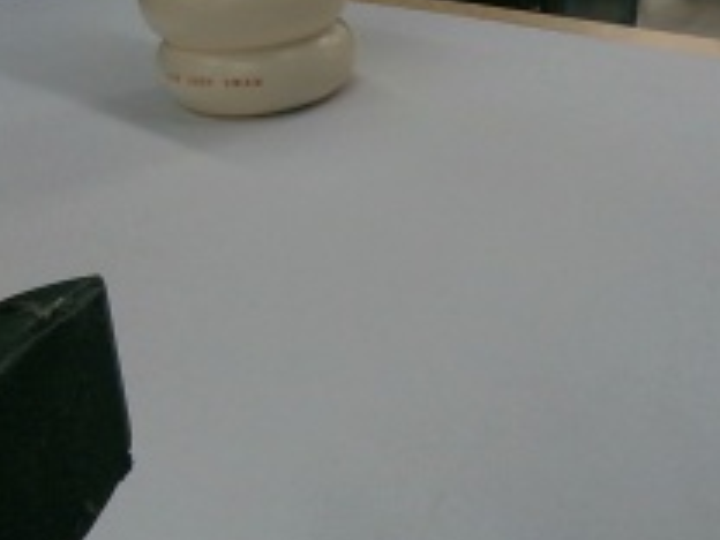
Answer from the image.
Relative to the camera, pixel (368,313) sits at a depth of 23.8cm.
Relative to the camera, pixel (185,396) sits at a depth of 21.4cm.
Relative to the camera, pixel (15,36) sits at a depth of 56.5cm.
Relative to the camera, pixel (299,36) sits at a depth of 37.3cm.
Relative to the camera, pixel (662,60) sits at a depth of 41.1cm.
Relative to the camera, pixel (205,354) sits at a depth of 22.9cm.
